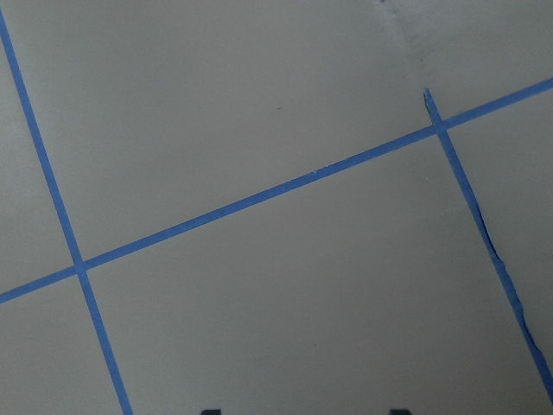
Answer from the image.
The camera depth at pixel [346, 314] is 40.4 cm.
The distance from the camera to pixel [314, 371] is 40.3 cm.
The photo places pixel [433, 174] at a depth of 40.4 cm.
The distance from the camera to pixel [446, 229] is 40.0 cm.
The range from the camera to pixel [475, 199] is 39.9 cm.
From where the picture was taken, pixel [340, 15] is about 42.3 cm away.
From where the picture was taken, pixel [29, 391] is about 42.7 cm away.
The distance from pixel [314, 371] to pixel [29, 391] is 30.5 cm.
